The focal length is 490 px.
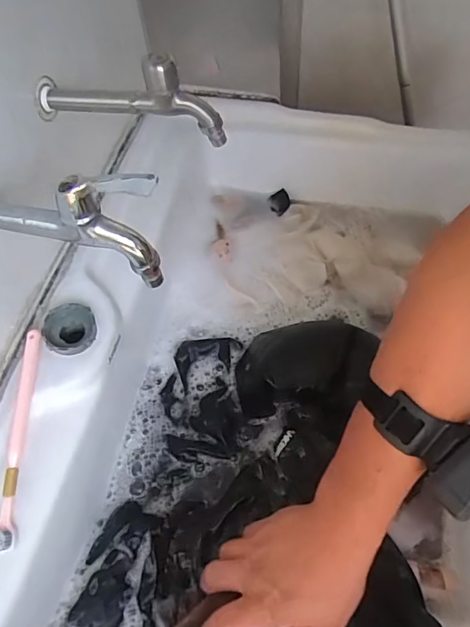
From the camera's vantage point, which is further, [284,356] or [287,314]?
[287,314]

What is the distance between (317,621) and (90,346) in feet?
0.996

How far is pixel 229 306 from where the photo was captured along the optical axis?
64.9 cm

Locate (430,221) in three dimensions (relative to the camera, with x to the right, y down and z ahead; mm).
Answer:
(279, -134, 694)

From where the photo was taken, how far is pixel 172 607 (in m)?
0.493

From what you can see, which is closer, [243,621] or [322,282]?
[243,621]

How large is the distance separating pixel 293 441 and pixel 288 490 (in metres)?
0.049

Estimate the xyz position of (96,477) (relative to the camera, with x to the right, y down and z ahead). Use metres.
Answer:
(-0.152, 0.177, 0.549)

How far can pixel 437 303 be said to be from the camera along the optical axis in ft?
1.128

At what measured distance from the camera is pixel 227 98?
69.0 centimetres

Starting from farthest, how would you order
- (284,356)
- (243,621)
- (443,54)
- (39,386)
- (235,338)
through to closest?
(443,54) > (235,338) > (284,356) > (39,386) > (243,621)

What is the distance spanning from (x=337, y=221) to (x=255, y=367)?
0.907 feet

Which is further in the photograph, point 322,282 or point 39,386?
point 322,282

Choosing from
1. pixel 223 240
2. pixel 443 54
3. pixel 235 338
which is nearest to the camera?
pixel 235 338

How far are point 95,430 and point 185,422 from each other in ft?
0.332

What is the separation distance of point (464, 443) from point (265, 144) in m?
0.490

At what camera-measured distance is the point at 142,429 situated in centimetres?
56.8

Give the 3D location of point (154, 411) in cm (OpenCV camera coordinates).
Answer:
(-9.3, 11.1, 57.5)

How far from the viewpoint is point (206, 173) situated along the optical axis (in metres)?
0.714

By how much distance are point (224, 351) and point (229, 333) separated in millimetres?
26

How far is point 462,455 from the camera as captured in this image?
1.164 ft

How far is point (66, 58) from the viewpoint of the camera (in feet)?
3.396

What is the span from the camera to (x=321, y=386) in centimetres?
53.7
